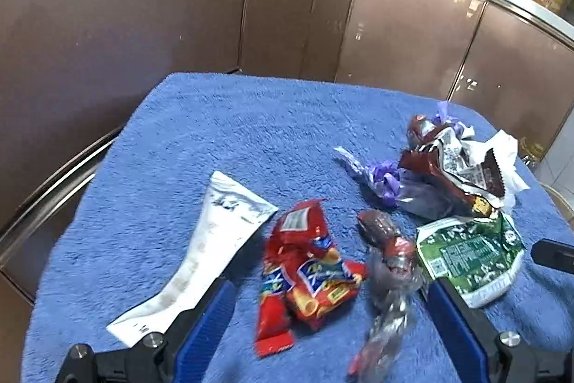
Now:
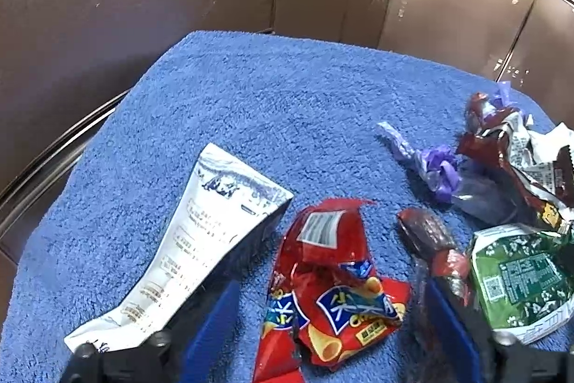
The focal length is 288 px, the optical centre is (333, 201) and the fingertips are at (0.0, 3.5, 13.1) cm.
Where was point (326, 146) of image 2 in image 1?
[294, 169]
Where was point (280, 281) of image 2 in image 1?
[270, 265]
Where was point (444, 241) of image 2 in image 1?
[392, 231]
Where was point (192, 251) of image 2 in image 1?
[206, 252]
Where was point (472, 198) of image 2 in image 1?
[413, 200]
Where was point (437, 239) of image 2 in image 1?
[386, 230]
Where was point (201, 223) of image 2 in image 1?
[212, 230]
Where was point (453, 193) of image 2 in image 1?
[396, 197]
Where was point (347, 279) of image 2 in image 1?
[316, 253]
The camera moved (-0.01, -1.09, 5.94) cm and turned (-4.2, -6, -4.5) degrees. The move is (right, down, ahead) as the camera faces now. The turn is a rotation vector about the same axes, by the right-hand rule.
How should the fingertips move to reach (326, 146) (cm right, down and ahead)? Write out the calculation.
Match in image 1: (294, 169)
Lens distortion: small
With the camera's turn undone = (294, 169) rotated by (4.2, 6, 4.5) degrees = (328, 146)
Shift in x = 328 - 326 = 2 px, too small to triangulate
Depth ~ 22.2 cm
Right of the camera = (x - centre x) * depth / focal length = (326 - 333) * 22.2 / 288 = -0.5 cm
Down from the camera = (y - centre y) * depth / focal length = (146 - 201) * 22.2 / 288 = -4.2 cm
Offset = (right, down, depth) - fingertips = (-0.5, -4.2, 22.2) - (0.0, 3.5, 13.1) = (-0.5, -7.7, 9.1) cm
Between the fingers? no
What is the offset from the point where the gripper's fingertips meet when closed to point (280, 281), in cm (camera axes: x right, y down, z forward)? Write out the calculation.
Match in image 1: (270, 265)
Lens distortion: small
With the camera's turn undone = (270, 265) rotated by (4.2, 6, 4.5) degrees = (298, 238)
Shift in y = 238 - 281 = -43 px
Pixels from centre = 238 - 201 = 37 px
Depth = (focal length * move down - pixels from centre * move ahead) / shift = (288 * (-1.09) - 37 * 5.94) / (-43) = (-313.92 - 219.78) / (-43) = -533.7 / (-43) = 12.4 cm
Right of the camera ~ -2.4 cm
Down from the camera ~ 3.6 cm
Offset = (right, down, depth) - fingertips = (-2.4, 3.6, 12.4) - (0.0, 3.5, 13.1) = (-2.4, 0.1, -0.7) cm
Between the fingers? maybe
